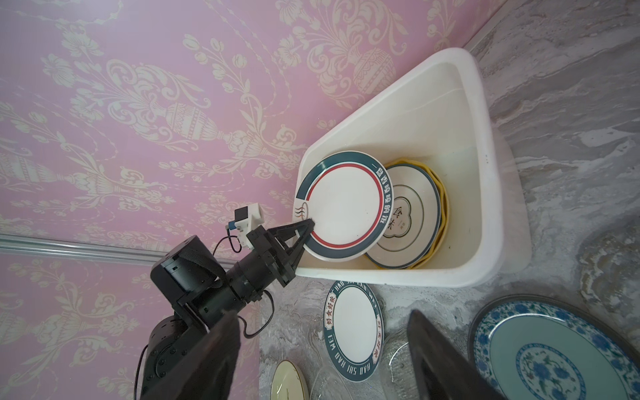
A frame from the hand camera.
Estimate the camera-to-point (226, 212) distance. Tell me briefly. Somewhere near 0.719 meters.
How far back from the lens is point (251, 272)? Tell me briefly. It's about 0.331 meters away.
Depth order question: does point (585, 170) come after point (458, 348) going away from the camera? No.
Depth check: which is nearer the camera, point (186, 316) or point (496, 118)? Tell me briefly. point (186, 316)
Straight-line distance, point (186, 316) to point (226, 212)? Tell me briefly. About 0.458 meters apart.
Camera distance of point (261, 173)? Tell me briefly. Point (261, 173) sits about 0.613 meters away.
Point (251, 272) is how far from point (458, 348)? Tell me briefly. Roughly 0.314 meters.
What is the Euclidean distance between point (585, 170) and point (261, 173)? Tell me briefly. Roughly 0.587 meters.
